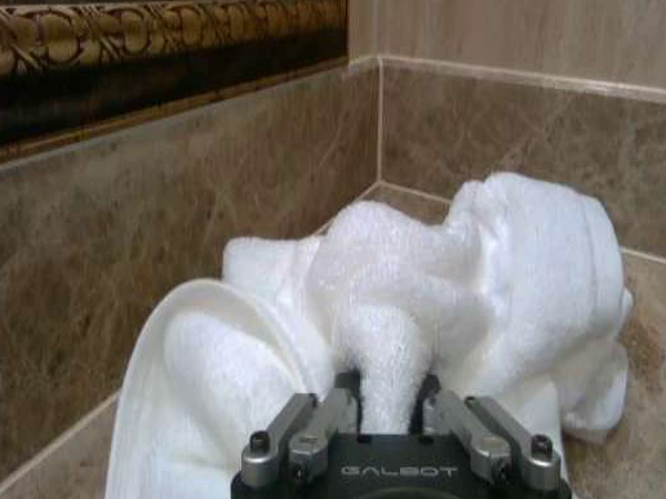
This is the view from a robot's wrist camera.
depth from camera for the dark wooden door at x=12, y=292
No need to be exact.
Not in the image
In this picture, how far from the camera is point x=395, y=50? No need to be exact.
0.51 meters
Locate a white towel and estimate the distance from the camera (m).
x=462, y=284, 0.21 meters
